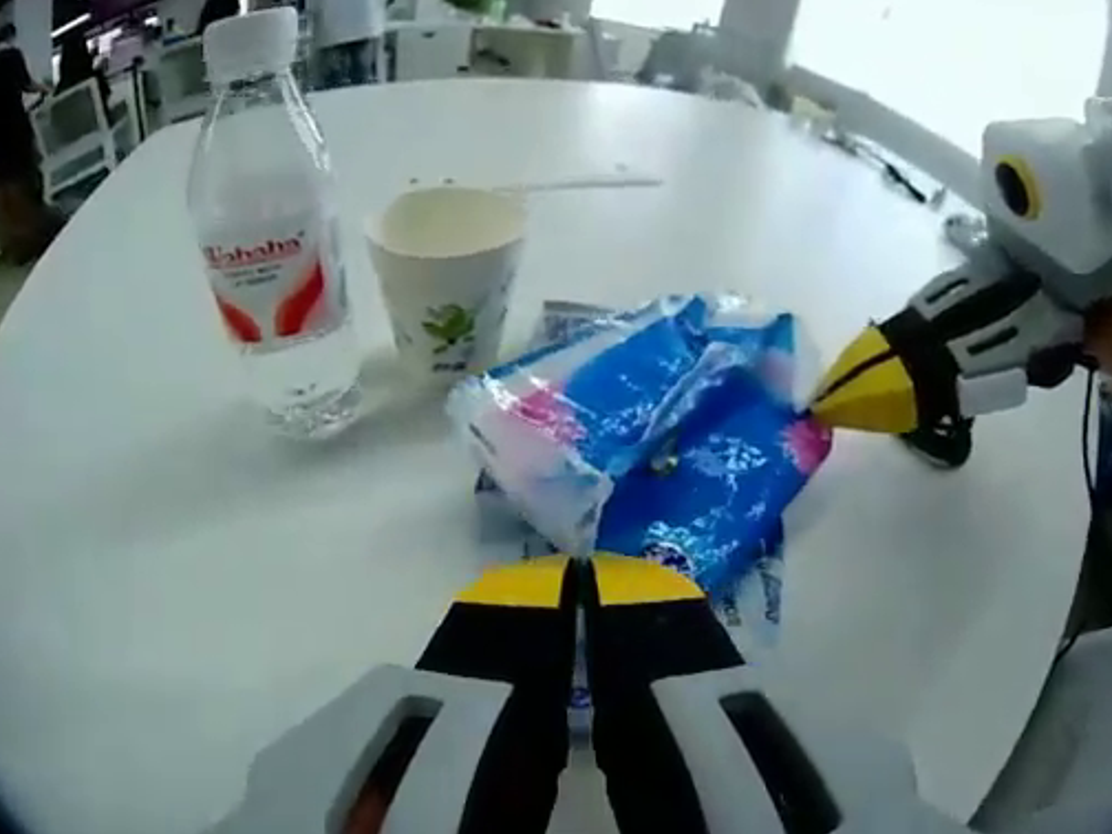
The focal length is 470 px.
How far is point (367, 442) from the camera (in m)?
0.200
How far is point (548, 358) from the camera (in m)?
0.170
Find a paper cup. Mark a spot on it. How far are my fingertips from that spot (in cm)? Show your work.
Where the fingertips would meet: at (554, 539), depth ≈ 12.4 cm
Paper cup: at (433, 232), depth ≈ 21.7 cm
Forward = object depth − fingertip depth = 21.7 − 12.4 = 9.3 cm
Right of the fingertips ≈ -6.1 cm
Down from the fingertips ≈ -11.2 cm
Total distance = √(forward² + right² + down²) = √(9.3² + (-6.1)² + (-11.2)²) = 15.8 cm
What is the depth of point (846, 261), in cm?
43.4
